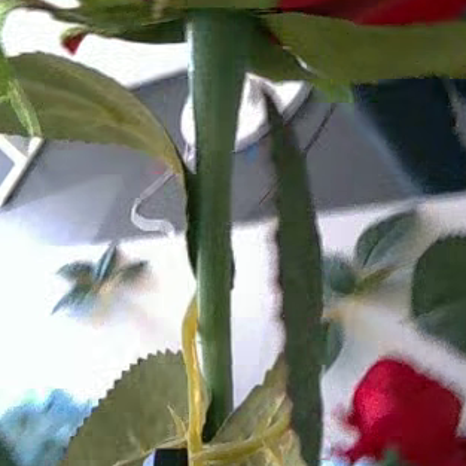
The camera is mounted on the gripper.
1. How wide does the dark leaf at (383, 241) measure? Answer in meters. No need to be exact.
0.03
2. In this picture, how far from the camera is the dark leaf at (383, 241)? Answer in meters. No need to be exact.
0.48
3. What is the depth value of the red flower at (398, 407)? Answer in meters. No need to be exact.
0.33
